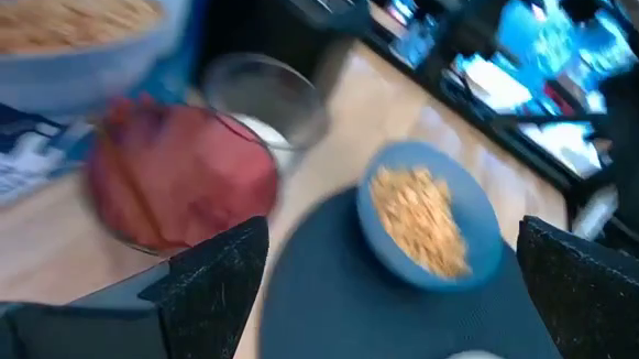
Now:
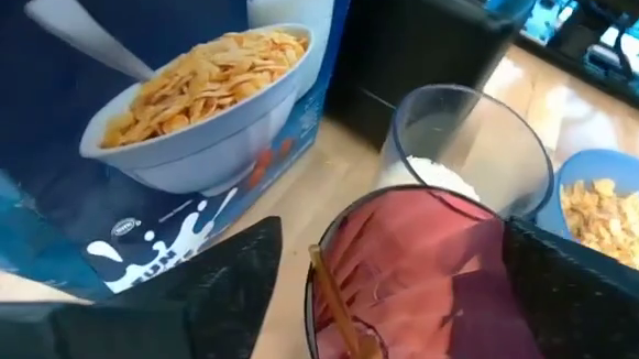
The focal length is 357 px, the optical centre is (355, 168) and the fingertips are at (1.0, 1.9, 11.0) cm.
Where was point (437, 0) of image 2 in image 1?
[282, 0]
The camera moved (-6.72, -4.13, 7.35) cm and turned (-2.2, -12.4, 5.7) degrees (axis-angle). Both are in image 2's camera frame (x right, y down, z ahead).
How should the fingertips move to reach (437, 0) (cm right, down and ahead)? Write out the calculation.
Same point in image 1: (282, 0)
Lens distortion: small
Without the rotation = (282, 0) rotated by (2.2, 12.4, -5.7) degrees = (343, -8)
Parallax in x = 343 - 437 = -94 px
Pixels from centre = 343 - 355 = -12 px
Depth = (focal length * move right - pixels from centre * move ahead) / parallax = (357 * (-6.72) - (-12) * 7.35) / (-94) = (-2399.04 - (-88.2)) / (-94) = -2310.84 / (-94) = 24.6 cm
Right of the camera = (x - centre x) * depth / focal length = (437 - 355) * 24.6 / 357 = 5.7 cm
Down from the camera = (y - centre y) * depth / focal length = (0 - 168) * 24.6 / 357 = -11.6 cm
Offset = (right, down, depth) - fingertips = (5.7, -11.6, 24.6) - (1.0, 1.9, 11.0) = (4.7, -13.5, 13.6) cm
Between the fingers? no
